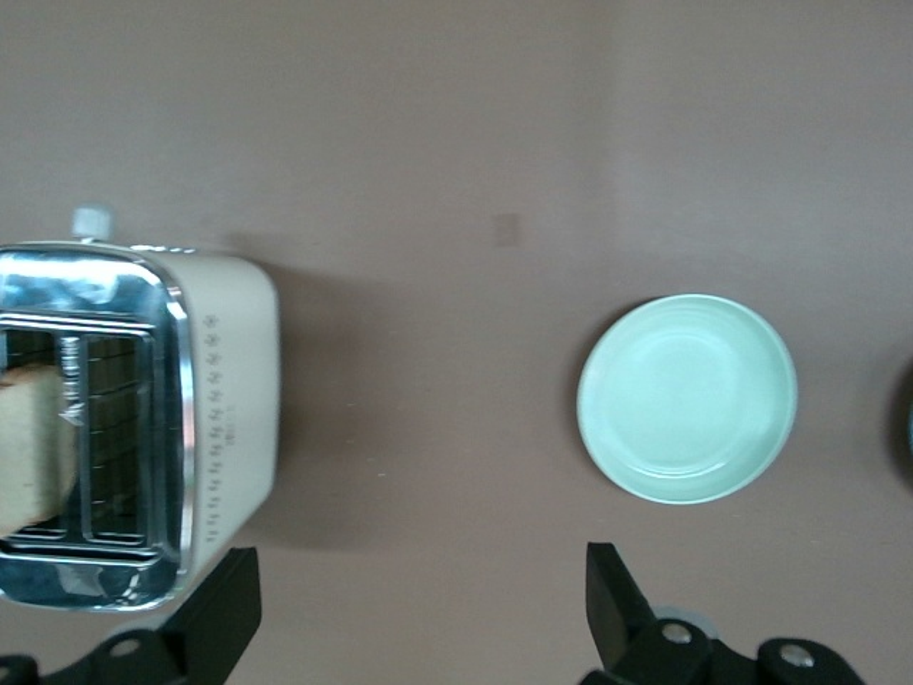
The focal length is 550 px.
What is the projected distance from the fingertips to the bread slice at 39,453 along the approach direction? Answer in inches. Around 7.5 inches to go.
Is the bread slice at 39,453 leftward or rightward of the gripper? I'm going with left.
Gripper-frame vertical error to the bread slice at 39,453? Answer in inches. Shift 0.9 inches down.
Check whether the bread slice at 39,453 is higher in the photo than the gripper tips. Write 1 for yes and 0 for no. 1.
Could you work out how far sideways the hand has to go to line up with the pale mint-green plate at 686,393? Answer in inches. Estimate: 8.9 inches right.
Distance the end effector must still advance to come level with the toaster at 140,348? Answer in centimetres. 18.7 centimetres along the approach axis.
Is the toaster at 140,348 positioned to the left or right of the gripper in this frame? Left, that's it.
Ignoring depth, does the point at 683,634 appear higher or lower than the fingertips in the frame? In the frame, the point at 683,634 appears lower than the fingertips.
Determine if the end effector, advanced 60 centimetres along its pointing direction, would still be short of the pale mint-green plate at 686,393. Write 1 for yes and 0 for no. 0
